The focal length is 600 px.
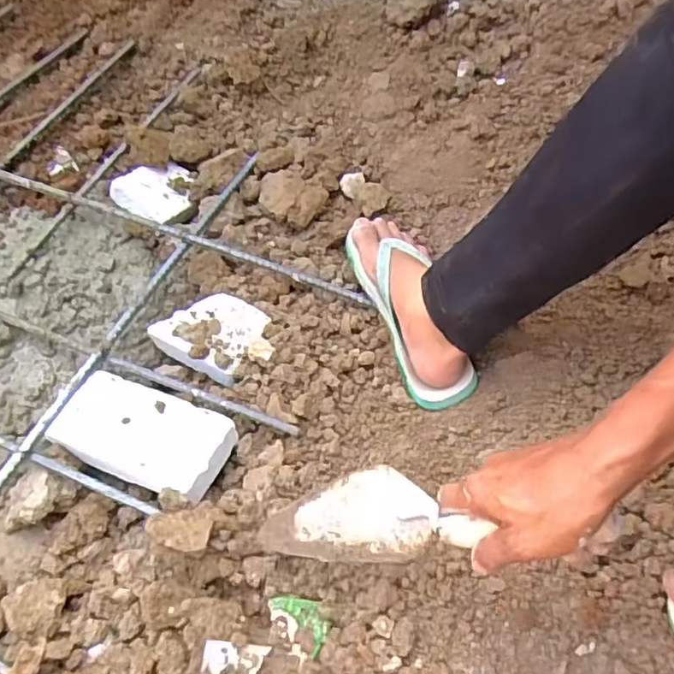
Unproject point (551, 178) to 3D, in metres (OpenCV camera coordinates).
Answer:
(0.180, -0.133, 0.506)

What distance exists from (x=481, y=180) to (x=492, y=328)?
279 millimetres

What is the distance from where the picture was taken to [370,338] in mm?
736

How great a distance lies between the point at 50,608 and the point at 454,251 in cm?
52.3

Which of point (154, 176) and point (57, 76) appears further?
point (57, 76)

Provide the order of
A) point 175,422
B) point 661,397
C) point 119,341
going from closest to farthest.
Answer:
point 661,397, point 175,422, point 119,341

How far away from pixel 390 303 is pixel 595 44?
0.470m

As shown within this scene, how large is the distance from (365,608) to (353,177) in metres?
0.575

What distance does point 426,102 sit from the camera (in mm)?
872

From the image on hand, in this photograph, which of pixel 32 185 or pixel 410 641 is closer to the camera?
pixel 410 641

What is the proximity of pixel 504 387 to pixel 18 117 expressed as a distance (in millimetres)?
812

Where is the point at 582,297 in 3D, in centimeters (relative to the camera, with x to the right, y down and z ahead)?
(28.6, -4.6, 69.9)

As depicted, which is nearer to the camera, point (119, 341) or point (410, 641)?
point (410, 641)

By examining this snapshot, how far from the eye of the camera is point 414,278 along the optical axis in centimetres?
68.3

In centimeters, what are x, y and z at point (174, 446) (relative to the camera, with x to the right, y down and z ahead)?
(-17.1, 11.5, 63.4)

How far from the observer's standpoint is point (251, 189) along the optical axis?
2.849 ft

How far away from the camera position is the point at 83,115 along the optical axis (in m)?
0.931

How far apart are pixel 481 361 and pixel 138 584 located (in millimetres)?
443

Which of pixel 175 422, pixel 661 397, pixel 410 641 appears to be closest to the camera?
pixel 661 397

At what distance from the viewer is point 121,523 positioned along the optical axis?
2.162 ft

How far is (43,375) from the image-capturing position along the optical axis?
702mm

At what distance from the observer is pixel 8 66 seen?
0.983 meters

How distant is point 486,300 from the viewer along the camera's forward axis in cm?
57.3
